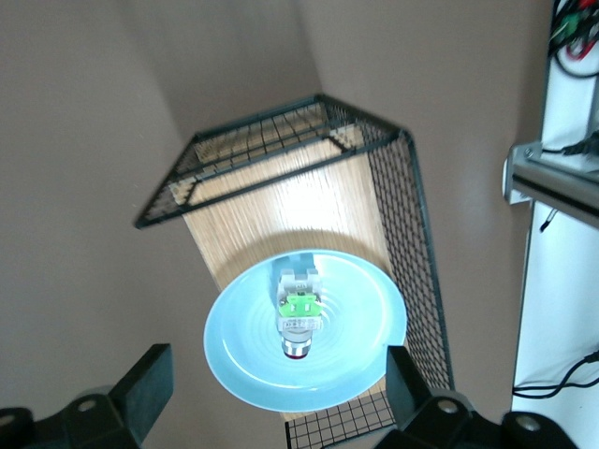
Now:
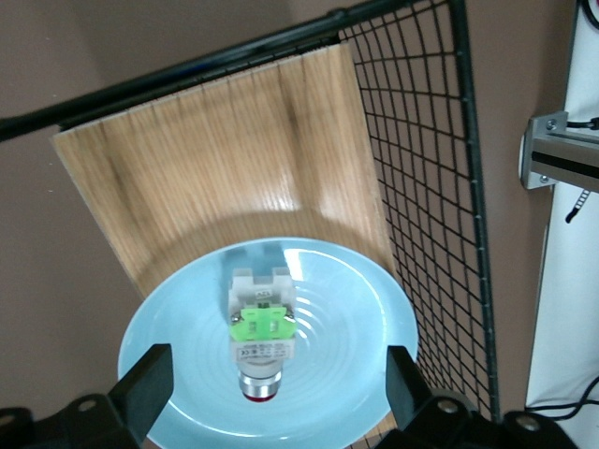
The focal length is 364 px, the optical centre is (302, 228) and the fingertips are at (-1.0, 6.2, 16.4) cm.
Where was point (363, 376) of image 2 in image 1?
[368, 346]
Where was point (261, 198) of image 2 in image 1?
[299, 222]
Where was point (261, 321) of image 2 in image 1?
[299, 304]
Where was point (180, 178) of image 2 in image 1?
[248, 210]
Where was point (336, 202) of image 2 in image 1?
[350, 225]
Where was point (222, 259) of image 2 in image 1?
[272, 262]
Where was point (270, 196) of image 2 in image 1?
[305, 221]
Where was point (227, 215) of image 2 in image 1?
[277, 233]
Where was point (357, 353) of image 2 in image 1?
[364, 329]
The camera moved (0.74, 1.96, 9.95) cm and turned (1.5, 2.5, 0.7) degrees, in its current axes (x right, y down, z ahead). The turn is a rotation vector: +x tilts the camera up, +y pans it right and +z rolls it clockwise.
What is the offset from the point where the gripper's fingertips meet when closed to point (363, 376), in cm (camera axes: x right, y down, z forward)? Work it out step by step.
Match in image 1: (368, 346)
Lens distortion: small
Without the rotation = (368, 346) rotated by (-1.5, -2.5, -0.7) degrees = (354, 355)
Shift in y = 355 − 376 = -21 px
Pixels from centre = 355 − 228 = 127 px
Depth = (focal length × move down − pixels from centre × move ahead) / shift = (364 × 1.96 − 127 × 9.95) / (-21) = (713.44 − 1263.65) / (-21) = -550.21 / (-21) = 26.2 cm
Right of the camera = (x − centre x) × depth / focal length = (363 − 302) × 26.2 / 364 = 4.4 cm
Down from the camera = (y − centre y) × depth / focal length = (376 − 228) × 26.2 / 364 = 10.7 cm
From the fingertips = (right, down, depth) − fingertips = (4.4, 10.7, 26.2) − (-1.0, 6.2, 16.4) = (5.4, 4.5, 9.8) cm
Is that point where the fingertips would close? no
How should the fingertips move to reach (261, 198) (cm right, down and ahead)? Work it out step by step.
Match in image 1: (299, 222)
Lens distortion: small
Without the rotation = (299, 222) rotated by (-1.5, -2.5, -0.7) degrees = (283, 232)
Shift in y = 232 − 198 = 34 px
Pixels from centre = 232 − 228 = 4 px
Depth = (focal length × move down − pixels from centre × move ahead) / shift = (364 × 1.96 − 4 × 9.95) / 34 = (713.44 − 39.8) / 34 = 673.64 / 34 = 19.8 cm
Right of the camera = (x − centre x) × depth / focal length = (261 − 302) × 19.8 / 364 = -2.2 cm
Down from the camera = (y − centre y) × depth / focal length = (198 − 228) × 19.8 / 364 = -1.6 cm
From the fingertips = (right, down, depth) − fingertips = (-2.2, -1.6, 19.8) − (-1.0, 6.2, 16.4) = (-1.2, -7.8, 3.4) cm
Is that point where the fingertips would close? no
